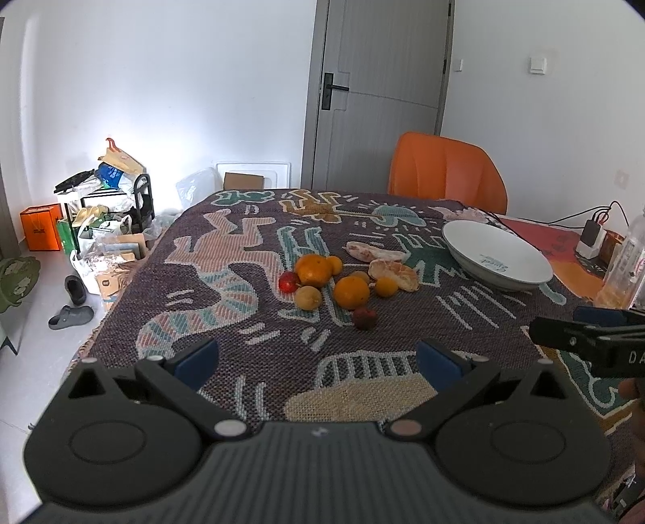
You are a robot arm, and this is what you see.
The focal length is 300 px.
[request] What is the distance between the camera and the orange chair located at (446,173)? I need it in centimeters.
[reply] It's roughly 94.8 cm from the lens.
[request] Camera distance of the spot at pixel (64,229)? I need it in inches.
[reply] Its depth is about 59.9 in.
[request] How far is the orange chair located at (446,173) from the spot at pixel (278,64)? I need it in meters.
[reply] Around 1.193 m, point to point.
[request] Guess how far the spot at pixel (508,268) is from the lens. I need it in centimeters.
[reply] I'd estimate 43.6 cm.
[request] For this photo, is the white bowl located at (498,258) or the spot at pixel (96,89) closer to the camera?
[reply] The white bowl located at (498,258) is nearer the lens.
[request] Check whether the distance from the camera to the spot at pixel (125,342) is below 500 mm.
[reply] yep
